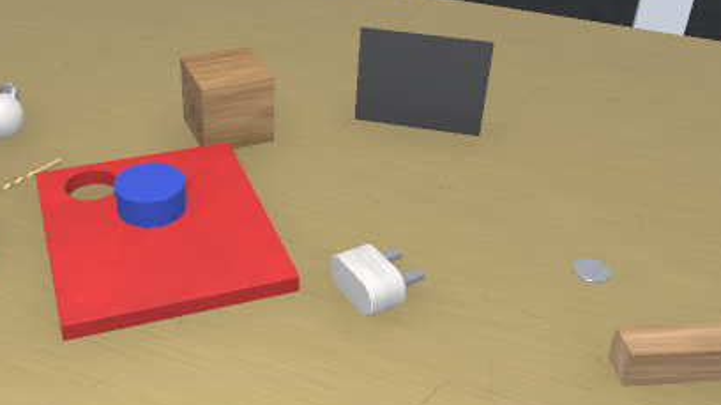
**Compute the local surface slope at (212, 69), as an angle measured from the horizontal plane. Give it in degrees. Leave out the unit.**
0

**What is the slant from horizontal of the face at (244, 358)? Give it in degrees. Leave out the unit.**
0

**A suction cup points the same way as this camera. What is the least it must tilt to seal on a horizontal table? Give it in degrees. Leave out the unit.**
55

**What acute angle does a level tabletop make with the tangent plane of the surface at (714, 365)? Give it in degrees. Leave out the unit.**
90

